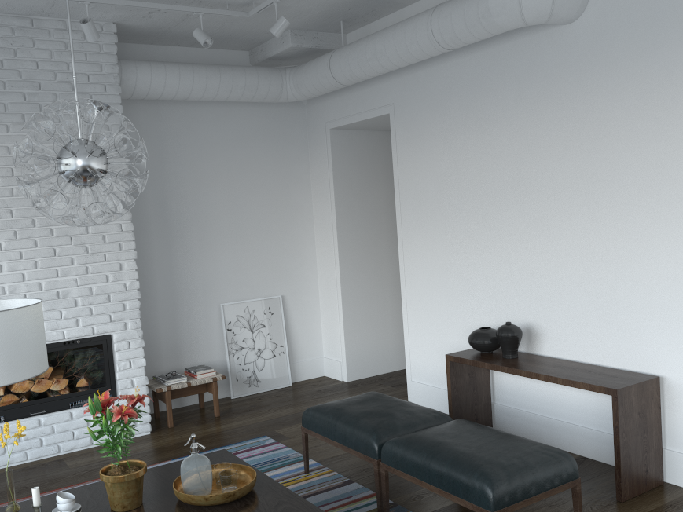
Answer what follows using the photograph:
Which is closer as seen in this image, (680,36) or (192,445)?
(192,445)

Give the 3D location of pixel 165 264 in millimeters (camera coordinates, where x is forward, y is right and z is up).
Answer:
(6167, -1564, -73)

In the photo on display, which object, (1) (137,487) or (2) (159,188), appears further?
(2) (159,188)

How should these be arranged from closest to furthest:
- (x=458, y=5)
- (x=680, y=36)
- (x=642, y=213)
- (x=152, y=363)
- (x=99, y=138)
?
(x=99, y=138) < (x=680, y=36) < (x=642, y=213) < (x=458, y=5) < (x=152, y=363)

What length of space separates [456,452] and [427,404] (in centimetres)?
239

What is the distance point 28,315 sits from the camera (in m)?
1.93

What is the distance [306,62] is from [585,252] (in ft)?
10.1

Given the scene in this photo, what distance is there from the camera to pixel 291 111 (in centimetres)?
684

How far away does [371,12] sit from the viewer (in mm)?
5571

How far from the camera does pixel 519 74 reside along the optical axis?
461 centimetres

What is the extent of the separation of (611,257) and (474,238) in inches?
45.4

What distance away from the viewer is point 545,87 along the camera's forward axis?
14.6ft

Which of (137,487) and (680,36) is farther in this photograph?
(680,36)

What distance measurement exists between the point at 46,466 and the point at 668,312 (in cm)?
422

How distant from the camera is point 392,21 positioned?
5.66 meters

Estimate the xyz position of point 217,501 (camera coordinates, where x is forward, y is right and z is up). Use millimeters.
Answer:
(3034, -543, -1074)

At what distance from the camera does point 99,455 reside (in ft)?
16.7

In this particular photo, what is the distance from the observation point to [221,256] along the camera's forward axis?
6.46m

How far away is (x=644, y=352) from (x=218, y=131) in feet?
13.5

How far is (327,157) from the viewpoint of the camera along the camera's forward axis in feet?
21.9

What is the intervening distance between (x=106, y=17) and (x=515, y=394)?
13.3ft

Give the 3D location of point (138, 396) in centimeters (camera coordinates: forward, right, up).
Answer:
(313, -92, -63)

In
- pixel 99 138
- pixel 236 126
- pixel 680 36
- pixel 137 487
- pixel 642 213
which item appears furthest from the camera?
pixel 236 126
